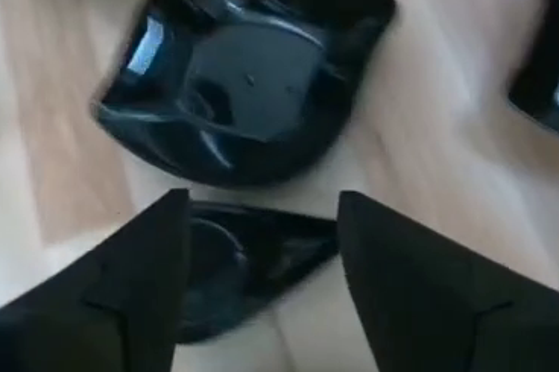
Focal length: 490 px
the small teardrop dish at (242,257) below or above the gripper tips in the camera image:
below
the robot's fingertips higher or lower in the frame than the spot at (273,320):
higher
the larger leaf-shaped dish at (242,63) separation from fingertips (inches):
2.9
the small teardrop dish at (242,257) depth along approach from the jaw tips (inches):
1.6
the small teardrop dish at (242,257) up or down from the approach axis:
down
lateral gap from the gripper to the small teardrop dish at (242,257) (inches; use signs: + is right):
-0.1
